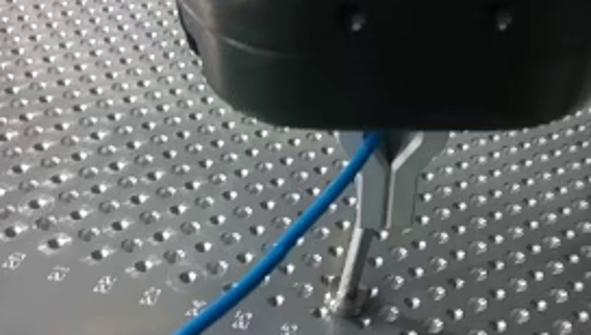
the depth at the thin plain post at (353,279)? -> It's about 28.0 centimeters away.
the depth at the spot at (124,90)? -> It's about 40.5 centimeters away.
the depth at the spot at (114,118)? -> It's about 38.3 centimeters away.
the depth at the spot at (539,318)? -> It's about 30.0 centimeters away.
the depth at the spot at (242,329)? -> It's about 27.5 centimeters away.
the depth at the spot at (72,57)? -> It's about 42.7 centimeters away.
